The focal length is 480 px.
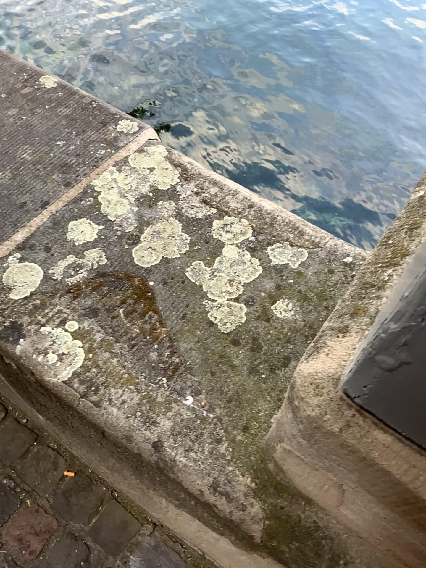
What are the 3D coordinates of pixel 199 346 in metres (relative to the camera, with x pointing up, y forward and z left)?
(-0.08, 0.60, 0.02)

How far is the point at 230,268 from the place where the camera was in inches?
25.9

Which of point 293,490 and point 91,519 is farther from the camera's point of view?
point 91,519

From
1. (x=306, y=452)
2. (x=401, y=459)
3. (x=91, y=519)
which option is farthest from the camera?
(x=91, y=519)

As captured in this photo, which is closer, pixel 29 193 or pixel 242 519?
pixel 242 519

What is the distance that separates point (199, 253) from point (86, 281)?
0.16m

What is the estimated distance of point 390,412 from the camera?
0.30 metres

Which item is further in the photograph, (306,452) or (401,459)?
(306,452)

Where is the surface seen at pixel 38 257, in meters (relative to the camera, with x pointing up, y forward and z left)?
(0.04, 0.66, 0.25)

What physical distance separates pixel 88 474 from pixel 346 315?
97cm

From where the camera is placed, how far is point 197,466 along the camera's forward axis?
0.52 m

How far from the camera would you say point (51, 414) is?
0.86m

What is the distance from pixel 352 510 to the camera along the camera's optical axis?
1.42 feet

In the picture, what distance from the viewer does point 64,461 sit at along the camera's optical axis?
3.79 ft

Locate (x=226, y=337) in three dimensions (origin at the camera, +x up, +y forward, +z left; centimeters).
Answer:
(-7, 61, -2)

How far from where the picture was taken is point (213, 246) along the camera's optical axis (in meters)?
0.68

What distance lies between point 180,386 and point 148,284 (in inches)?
6.0

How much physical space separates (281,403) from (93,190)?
481 mm

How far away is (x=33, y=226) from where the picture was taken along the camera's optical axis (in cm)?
69

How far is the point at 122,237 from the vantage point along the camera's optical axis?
687 mm

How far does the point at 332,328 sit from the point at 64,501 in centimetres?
98

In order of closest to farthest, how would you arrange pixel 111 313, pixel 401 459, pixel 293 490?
pixel 401 459, pixel 293 490, pixel 111 313

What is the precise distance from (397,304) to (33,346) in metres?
0.47
